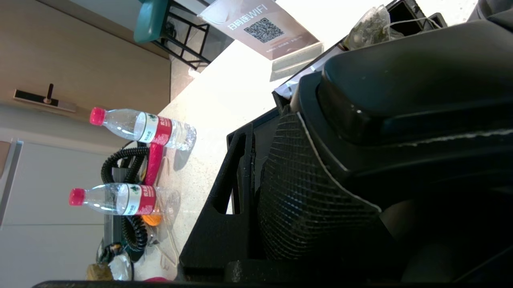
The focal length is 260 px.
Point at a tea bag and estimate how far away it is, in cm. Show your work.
Location: (370, 27)
Opposite edges: (349, 32), (390, 20)
Size in the image = sqrt((390 - 349)**2 + (32 - 20)**2) = 43 px
True size ~ 3.7 cm
Depth = focal length * true size / size in the image = 260 * 3.7 / 43 = 22.4 cm
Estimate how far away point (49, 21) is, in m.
2.04
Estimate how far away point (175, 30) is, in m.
2.60
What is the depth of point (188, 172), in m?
0.60
